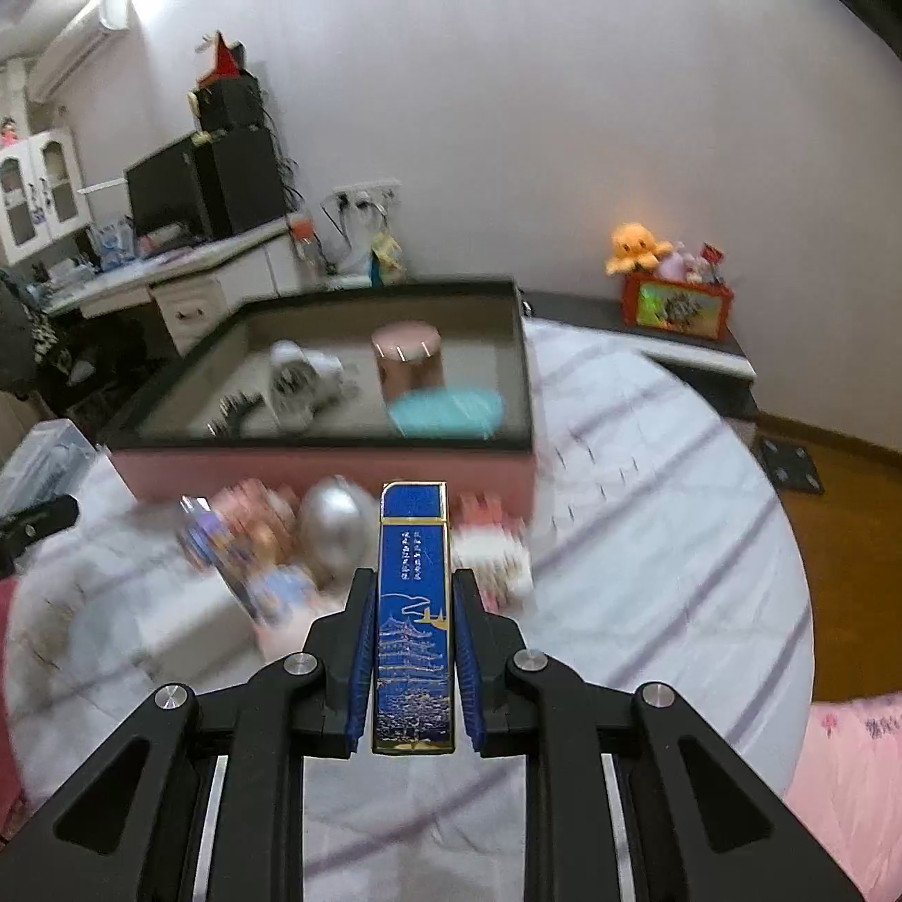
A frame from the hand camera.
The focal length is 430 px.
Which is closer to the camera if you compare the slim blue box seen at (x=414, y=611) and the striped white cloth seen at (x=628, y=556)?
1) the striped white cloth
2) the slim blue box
2
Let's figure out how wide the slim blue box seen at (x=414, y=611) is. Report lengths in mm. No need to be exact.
17 mm
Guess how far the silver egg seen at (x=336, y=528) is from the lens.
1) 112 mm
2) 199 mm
2
